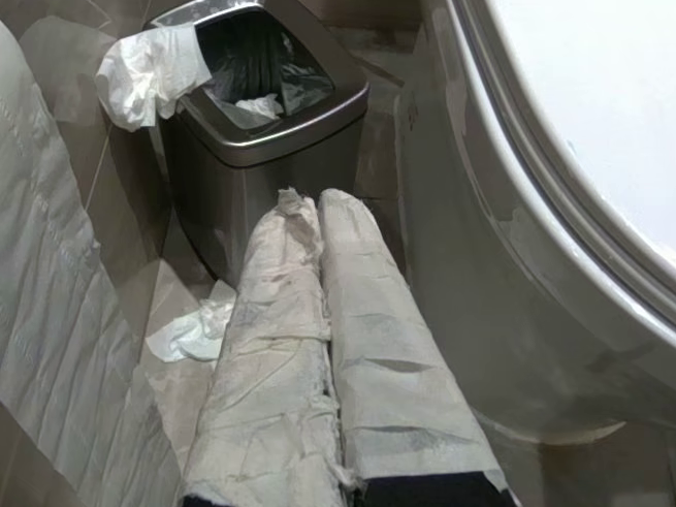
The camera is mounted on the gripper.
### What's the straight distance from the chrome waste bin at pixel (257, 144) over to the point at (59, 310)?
Looks like 351 mm.

